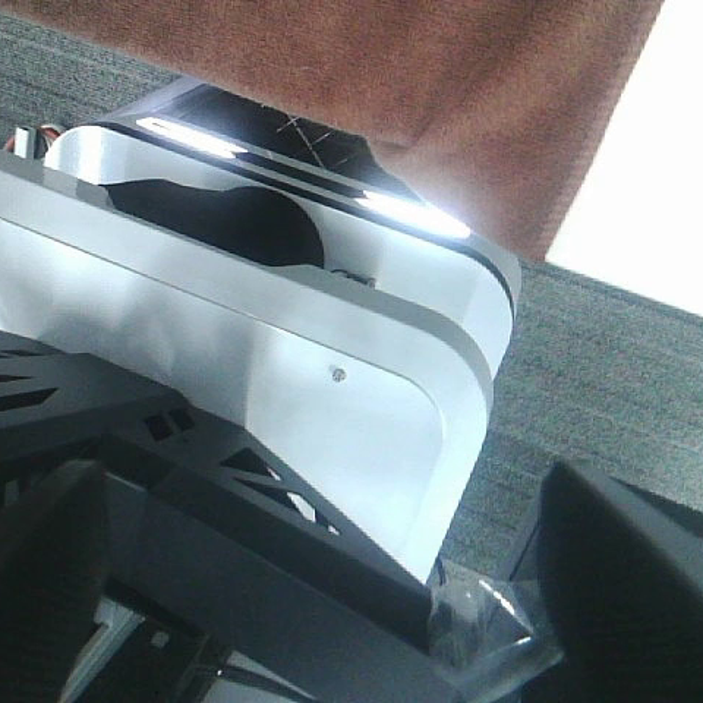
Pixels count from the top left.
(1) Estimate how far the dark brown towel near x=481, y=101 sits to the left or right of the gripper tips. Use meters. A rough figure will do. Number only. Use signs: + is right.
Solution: 0.05
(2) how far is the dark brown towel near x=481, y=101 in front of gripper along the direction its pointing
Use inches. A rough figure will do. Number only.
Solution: 5
